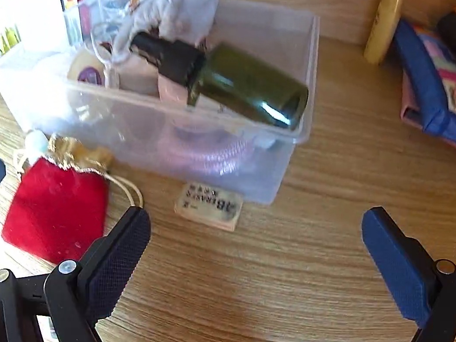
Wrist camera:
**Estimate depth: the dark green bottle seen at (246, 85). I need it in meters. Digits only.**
0.118

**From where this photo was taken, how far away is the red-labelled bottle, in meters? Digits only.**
Not visible.

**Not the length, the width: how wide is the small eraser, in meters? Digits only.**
0.024

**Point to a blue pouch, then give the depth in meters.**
(445, 96), 0.185 meters

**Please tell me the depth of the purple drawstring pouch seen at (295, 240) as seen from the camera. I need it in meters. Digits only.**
No purple drawstring pouch visible.

